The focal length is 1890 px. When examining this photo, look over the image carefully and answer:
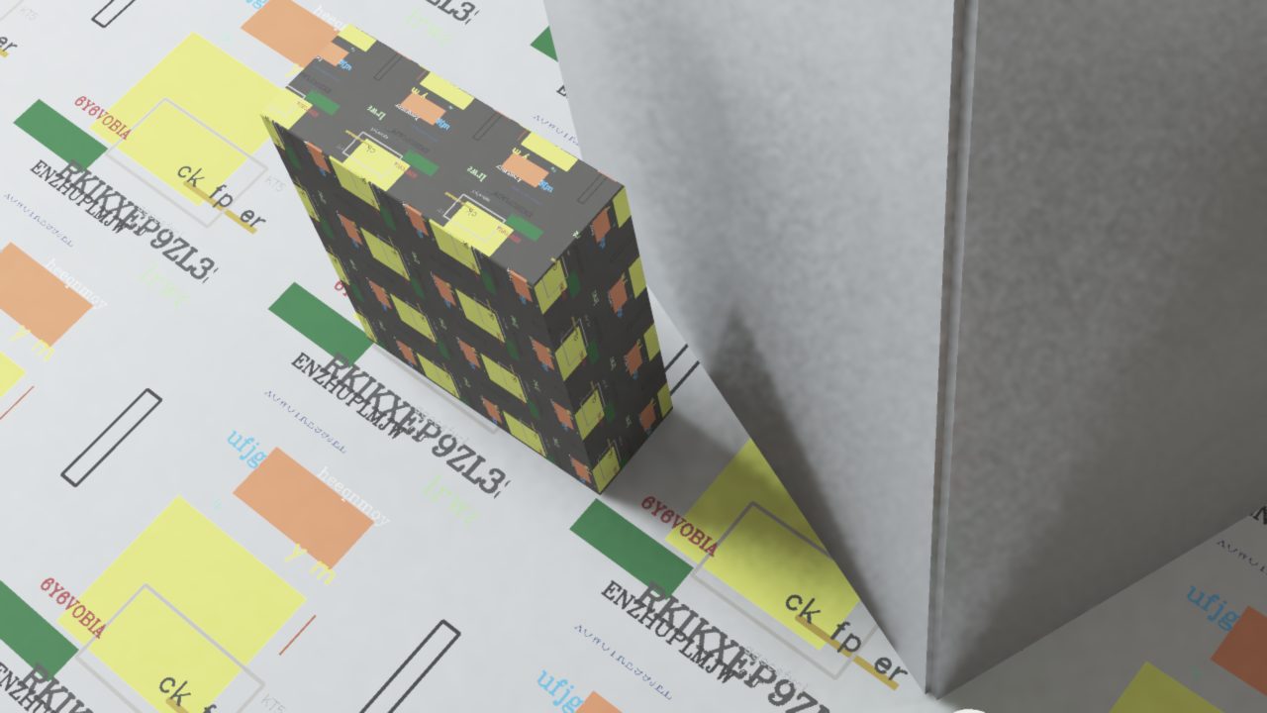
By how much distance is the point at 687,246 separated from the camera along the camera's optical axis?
0.934 m

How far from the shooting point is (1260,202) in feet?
2.203

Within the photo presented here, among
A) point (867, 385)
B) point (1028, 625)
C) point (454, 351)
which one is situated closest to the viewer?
point (867, 385)

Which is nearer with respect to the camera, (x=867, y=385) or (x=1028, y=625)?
(x=867, y=385)

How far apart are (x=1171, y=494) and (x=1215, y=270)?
0.210 metres

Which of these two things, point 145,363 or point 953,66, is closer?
point 953,66

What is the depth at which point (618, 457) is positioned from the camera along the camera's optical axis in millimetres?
1017

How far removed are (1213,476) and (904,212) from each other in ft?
1.175

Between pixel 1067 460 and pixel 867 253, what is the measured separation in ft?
0.548

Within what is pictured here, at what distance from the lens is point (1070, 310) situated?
25.99 inches

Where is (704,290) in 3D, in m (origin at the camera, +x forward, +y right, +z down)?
(0.950, 0.036, -0.033)

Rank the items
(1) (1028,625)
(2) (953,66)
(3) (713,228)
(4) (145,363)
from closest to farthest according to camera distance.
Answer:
(2) (953,66)
(3) (713,228)
(1) (1028,625)
(4) (145,363)

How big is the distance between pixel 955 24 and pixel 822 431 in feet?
1.284

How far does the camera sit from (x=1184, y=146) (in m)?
0.606

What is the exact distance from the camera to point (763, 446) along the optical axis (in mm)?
1010

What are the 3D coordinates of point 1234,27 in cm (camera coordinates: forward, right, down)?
(56.1, 17.9, -9.8)

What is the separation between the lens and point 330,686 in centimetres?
99.1

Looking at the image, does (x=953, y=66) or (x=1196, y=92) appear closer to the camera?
(x=953, y=66)

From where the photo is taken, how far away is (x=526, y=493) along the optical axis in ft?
3.386

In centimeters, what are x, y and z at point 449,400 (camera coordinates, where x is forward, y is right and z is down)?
(106.6, -10.4, 2.5)

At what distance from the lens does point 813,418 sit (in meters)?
0.870

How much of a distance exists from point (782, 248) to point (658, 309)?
31.5 centimetres

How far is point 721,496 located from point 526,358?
0.508 ft
